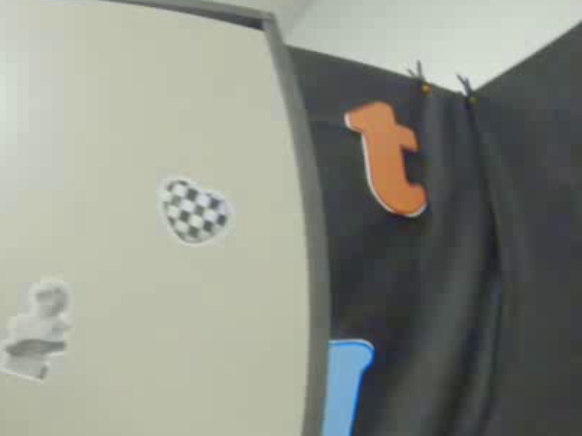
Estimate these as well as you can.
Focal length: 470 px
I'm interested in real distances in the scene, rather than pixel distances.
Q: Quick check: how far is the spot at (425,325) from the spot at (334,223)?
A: 310 mm
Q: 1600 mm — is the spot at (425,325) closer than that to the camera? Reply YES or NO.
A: YES
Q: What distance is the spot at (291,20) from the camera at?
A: 2337 mm
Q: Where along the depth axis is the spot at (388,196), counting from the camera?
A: 1023 mm
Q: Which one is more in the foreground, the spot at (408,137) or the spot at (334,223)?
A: the spot at (334,223)
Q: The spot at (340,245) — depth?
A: 939 mm
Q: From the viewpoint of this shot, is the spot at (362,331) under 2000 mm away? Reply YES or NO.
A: YES
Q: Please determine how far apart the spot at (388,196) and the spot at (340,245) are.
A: 184 mm
